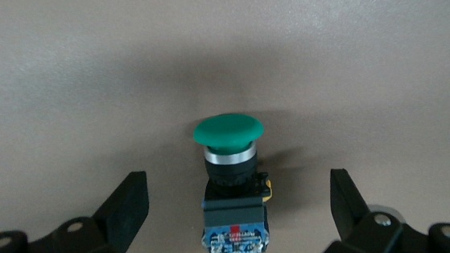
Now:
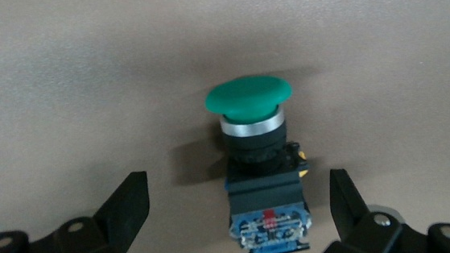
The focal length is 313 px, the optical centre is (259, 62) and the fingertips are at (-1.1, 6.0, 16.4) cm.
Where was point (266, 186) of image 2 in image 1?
[234, 207]
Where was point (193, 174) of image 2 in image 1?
[178, 189]
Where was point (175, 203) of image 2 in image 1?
[161, 212]
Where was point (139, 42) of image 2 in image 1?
[139, 63]
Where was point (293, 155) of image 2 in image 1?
[261, 182]
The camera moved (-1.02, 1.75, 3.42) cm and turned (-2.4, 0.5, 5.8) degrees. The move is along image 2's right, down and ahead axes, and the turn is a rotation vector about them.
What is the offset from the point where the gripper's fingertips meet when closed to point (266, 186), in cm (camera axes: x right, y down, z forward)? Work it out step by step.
In image 1: (234, 207)
Lens distortion: small
Without the rotation = (234, 207) rotated by (2.4, -0.5, -5.8) degrees = (246, 193)
Shift in x = 246 - 266 = -20 px
Pixels from centre = 246 - 259 = -13 px
Depth = (focal length * move right - pixels from centre * move ahead) / shift = (313 * (-1.02) - (-13) * 3.42) / (-20) = (-319.26 - (-44.46)) / (-20) = -274.8 / (-20) = 13.7 cm
Right of the camera = (x - centre x) * depth / focal length = (266 - 259) * 13.7 / 313 = 0.3 cm
Down from the camera = (y - centre y) * depth / focal length = (186 - 62) * 13.7 / 313 = 5.4 cm
Offset = (right, down, depth) - fingertips = (0.3, 5.4, 13.7) - (-1.1, 6.0, 16.4) = (1.4, -0.6, -2.7) cm
Between the fingers? maybe
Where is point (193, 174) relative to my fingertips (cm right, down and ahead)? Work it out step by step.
In image 1: (178, 189)
Lens distortion: small
Without the rotation = (178, 189) rotated by (2.4, -0.5, -5.8) degrees = (189, 182)
Shift in y = 182 - 174 = 8 px, too small to triangulate
Estimated depth: about 16.2 cm
Right of the camera = (x - centre x) * depth / focal length = (193 - 259) * 16.2 / 313 = -3.4 cm
Down from the camera = (y - centre y) * depth / focal length = (174 - 62) * 16.2 / 313 = 5.8 cm
Offset = (right, down, depth) - fingertips = (-3.4, 5.8, 16.2) - (-1.1, 6.0, 16.4) = (-2.3, -0.2, -0.2) cm
Between the fingers? maybe
